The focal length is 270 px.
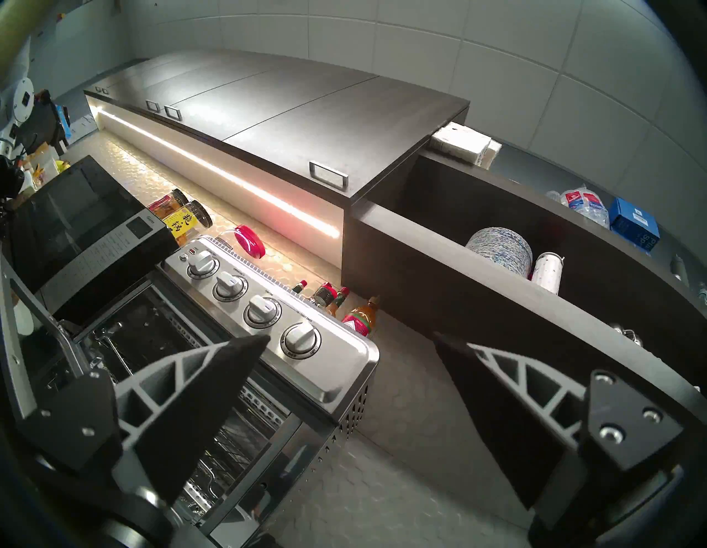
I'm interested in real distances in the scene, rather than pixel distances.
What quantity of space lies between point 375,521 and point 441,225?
0.87 m

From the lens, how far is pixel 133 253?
0.41 metres

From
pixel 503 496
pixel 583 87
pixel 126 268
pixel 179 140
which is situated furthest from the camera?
pixel 583 87

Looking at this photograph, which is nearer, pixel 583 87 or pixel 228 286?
pixel 228 286

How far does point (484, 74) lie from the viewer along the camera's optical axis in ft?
4.71

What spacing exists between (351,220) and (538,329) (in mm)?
458

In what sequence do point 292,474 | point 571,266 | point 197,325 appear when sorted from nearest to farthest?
point 292,474 → point 197,325 → point 571,266

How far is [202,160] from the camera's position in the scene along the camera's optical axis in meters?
0.97

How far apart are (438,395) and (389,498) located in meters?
0.27

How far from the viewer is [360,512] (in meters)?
0.49

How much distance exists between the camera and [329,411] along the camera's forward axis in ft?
0.94

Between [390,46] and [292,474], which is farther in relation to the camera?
[390,46]

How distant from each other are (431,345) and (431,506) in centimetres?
38.7

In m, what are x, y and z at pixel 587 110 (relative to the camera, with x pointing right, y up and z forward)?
(1.341, 0.889, 1.204)

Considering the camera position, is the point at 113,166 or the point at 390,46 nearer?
the point at 113,166

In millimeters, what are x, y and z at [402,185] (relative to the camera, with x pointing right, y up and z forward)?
(163, 259, 823)

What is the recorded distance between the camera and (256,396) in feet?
1.02

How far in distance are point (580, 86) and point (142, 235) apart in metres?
2.01

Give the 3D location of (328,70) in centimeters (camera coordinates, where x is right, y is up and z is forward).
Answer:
(-10.4, 98.5, 123.8)

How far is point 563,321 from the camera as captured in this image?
467 millimetres

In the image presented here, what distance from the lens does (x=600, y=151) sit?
1299mm

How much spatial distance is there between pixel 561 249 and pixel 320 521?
0.93m

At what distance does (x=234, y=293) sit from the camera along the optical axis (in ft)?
1.23
